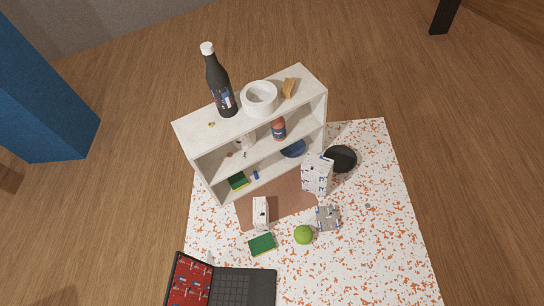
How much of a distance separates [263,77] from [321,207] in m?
2.079

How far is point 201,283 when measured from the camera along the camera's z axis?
87.1cm

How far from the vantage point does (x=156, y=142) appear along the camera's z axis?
2519 millimetres

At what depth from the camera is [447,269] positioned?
5.617ft

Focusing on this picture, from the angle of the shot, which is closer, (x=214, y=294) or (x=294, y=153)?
(x=214, y=294)

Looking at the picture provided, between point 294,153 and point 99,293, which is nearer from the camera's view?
point 294,153

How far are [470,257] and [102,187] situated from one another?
2652 millimetres

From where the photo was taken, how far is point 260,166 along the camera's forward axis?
114.3 centimetres

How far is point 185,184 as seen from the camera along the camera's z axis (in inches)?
88.54

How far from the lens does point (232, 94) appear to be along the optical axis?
0.816 metres

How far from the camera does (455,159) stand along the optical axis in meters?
2.108

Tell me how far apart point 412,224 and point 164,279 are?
1.587m

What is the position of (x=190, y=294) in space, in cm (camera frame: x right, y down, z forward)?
(-23.1, 40.3, 82.0)

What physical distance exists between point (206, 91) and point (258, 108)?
2.150 m

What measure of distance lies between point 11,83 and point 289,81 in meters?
2.049

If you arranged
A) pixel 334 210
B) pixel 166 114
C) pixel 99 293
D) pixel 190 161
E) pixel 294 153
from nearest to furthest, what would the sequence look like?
pixel 190 161, pixel 334 210, pixel 294 153, pixel 99 293, pixel 166 114

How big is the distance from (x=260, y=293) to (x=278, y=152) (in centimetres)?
52.7

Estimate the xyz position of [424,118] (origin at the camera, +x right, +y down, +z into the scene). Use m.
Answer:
(1.241, -0.280, 2.344)

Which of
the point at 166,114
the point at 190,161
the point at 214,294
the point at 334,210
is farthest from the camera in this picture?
the point at 166,114

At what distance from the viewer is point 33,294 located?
190.2 centimetres

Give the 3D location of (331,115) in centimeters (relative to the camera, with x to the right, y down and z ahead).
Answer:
(51.4, -32.1, 247.0)

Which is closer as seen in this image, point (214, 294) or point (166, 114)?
point (214, 294)

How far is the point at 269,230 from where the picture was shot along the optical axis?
100.4 cm
